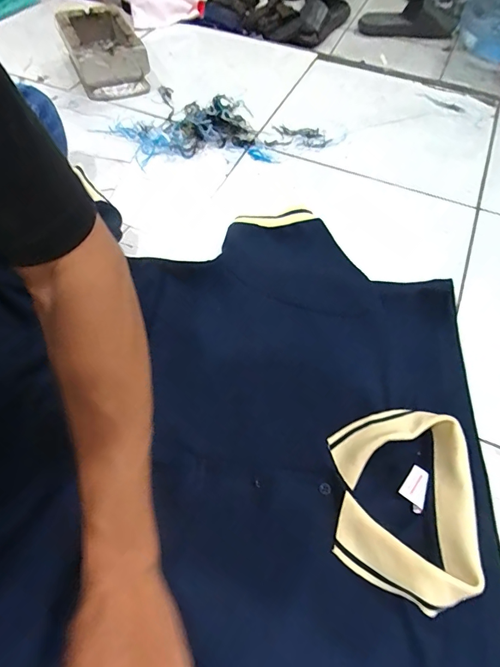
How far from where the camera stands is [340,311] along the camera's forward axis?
19.36 inches

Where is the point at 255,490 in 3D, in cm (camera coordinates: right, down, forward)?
(0.5, 15.4, 37.3)

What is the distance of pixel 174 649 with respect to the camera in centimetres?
26.0

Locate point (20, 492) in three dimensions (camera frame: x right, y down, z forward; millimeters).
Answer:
(-201, 140, 330)

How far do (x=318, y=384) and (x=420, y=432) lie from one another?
0.375 feet

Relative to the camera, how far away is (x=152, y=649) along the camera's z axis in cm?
25.2

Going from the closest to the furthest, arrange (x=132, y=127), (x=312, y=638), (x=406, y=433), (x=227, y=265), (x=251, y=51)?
(x=312, y=638)
(x=406, y=433)
(x=227, y=265)
(x=132, y=127)
(x=251, y=51)

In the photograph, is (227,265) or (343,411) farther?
(227,265)

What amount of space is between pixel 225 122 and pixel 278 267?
345 mm

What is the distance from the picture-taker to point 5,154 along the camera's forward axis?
27.2 cm

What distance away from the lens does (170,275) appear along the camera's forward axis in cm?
50.4

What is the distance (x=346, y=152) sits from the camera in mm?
730

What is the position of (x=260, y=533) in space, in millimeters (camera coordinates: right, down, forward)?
(10, 188, 355)

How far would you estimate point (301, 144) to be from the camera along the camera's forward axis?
0.713 m

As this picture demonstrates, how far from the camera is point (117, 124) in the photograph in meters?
0.728

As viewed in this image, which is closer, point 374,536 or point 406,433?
point 374,536

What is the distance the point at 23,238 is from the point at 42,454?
0.186m

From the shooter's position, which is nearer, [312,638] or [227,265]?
[312,638]

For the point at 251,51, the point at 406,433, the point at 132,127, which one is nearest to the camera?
the point at 406,433

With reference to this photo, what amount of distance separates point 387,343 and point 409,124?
0.510 meters

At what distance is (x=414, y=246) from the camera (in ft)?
2.018

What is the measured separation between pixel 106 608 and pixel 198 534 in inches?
4.17

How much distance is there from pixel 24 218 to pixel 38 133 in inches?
2.63
